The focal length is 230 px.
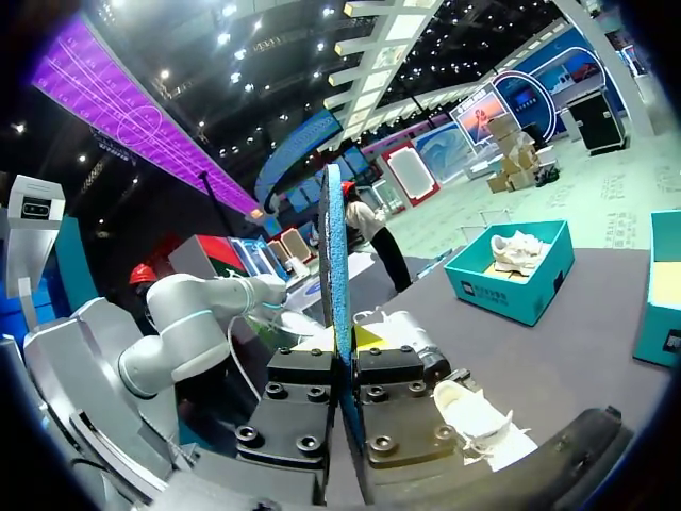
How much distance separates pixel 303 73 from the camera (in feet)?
18.156

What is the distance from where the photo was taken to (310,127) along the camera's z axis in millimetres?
7608

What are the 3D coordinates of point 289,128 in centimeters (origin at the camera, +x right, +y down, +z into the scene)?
(-213.2, -450.4, 774.8)

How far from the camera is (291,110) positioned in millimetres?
6959

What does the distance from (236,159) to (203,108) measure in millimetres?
2978

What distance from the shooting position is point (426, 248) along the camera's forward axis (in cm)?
389.5

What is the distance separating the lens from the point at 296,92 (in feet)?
20.326

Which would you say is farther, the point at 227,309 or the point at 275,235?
the point at 275,235

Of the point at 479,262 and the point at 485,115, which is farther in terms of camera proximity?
the point at 485,115

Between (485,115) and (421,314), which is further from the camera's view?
(485,115)

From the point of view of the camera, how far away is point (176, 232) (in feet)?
19.063

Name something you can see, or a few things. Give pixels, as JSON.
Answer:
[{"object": "insole", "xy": [335, 245]}, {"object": "sneaker", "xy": [475, 413]}]

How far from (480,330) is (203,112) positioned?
7560mm

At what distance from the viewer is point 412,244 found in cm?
464.7

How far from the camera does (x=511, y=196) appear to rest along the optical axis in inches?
128.64

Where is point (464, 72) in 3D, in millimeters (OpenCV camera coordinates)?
(4778, -6866, 6110)

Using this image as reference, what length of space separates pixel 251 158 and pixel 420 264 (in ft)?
24.572

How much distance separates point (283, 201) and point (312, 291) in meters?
3.808
